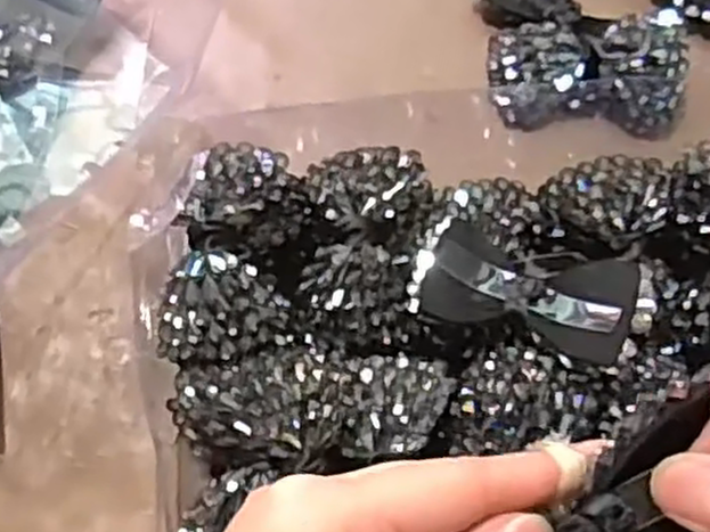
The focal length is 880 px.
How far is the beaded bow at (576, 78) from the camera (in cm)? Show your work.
Edges: (486, 78), (687, 78)
Physical size ~ 9.7 cm
Size in the image = 687 - 486 = 201 px
Depth = focal length * physical size / size in the image = 880 * 9.7 / 201 = 42.5 cm
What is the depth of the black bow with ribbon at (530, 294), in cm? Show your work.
Edges: (425, 267), (634, 319)
Physical size ~ 8.9 cm
Size in the image = sqrt((634 - 425)**2 + (319 - 267)**2) = 215 px
Depth = focal length * physical size / size in the image = 880 * 8.9 / 215 = 36.4 cm
